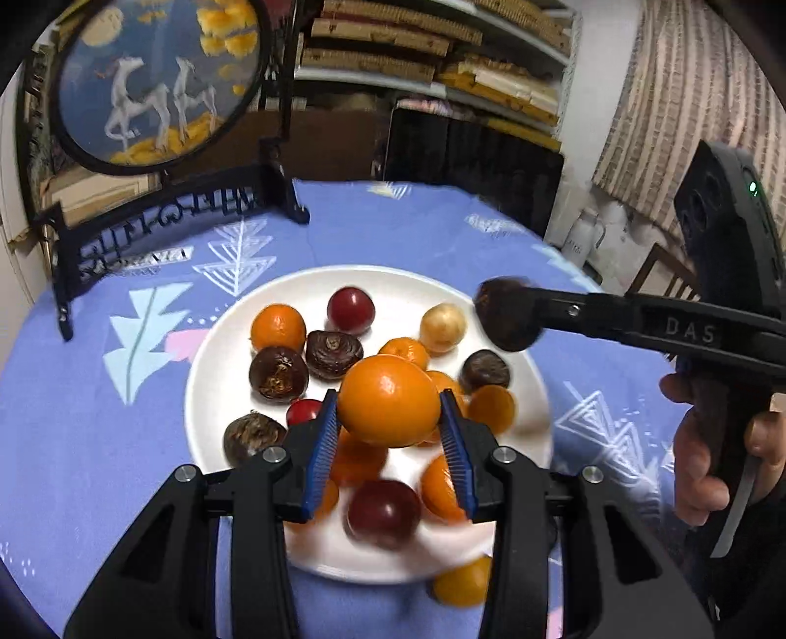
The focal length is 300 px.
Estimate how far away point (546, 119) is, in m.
1.149
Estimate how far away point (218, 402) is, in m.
0.171
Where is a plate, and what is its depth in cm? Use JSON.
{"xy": [219, 395], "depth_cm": 17.6}
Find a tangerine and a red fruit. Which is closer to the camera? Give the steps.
Tangerine: pixel (388, 402), depth ≈ 10.0 cm
Red fruit: pixel (350, 307), depth ≈ 23.9 cm
Comparison: 10.0 < 23.9
Closer to the camera: tangerine
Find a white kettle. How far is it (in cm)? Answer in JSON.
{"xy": [577, 247], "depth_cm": 124.3}
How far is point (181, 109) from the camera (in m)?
0.236
